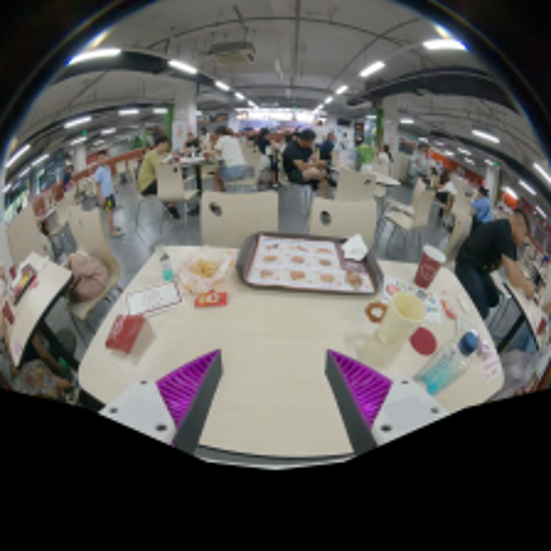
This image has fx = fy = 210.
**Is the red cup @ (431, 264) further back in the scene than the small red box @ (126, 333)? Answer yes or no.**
Yes

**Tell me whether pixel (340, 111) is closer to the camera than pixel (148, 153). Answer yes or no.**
No

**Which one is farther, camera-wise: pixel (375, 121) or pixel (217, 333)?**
Pixel (375, 121)

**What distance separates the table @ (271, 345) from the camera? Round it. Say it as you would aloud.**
Forty-three centimetres

